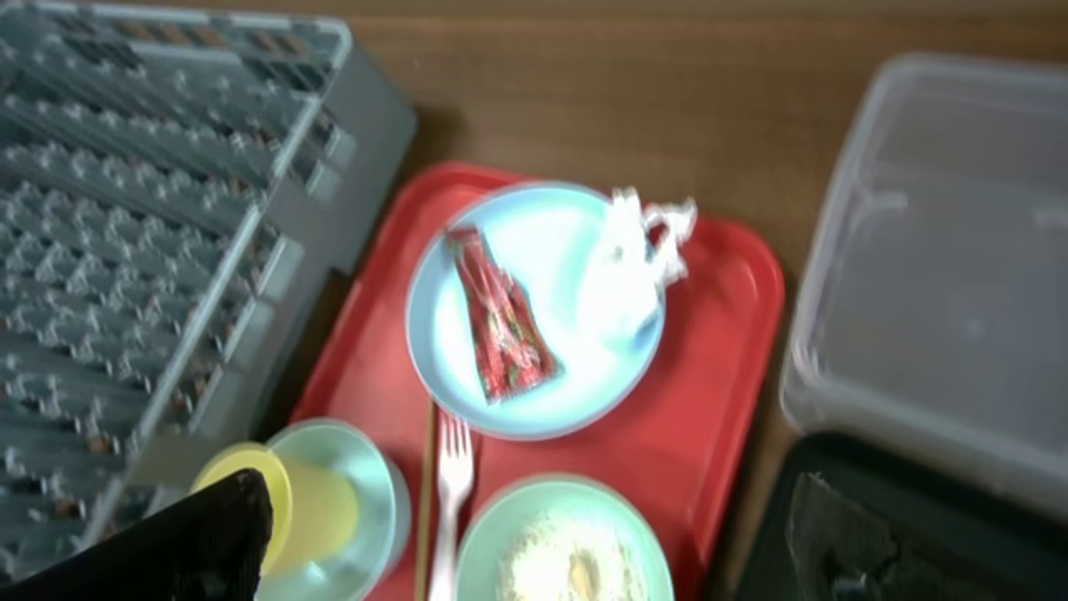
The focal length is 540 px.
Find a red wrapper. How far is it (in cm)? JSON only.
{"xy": [513, 358], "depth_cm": 37.4}
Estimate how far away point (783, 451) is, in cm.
32.2
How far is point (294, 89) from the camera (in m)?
0.501
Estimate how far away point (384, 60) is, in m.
0.530
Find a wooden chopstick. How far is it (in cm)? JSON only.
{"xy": [431, 409], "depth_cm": 38.4}
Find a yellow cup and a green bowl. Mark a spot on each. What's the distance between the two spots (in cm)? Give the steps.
Yellow cup: pixel (312, 494), depth: about 32.1 cm
Green bowl: pixel (561, 493), depth: about 30.9 cm
Offset across the image: about 14.7 cm
Depth offset = 32.1 - 30.9 = 1.2 cm
Straight-line distance = sqrt(offset across the image^2 + depth offset^2) = sqrt(14.7^2 + 1.2^2) = 14.7 cm
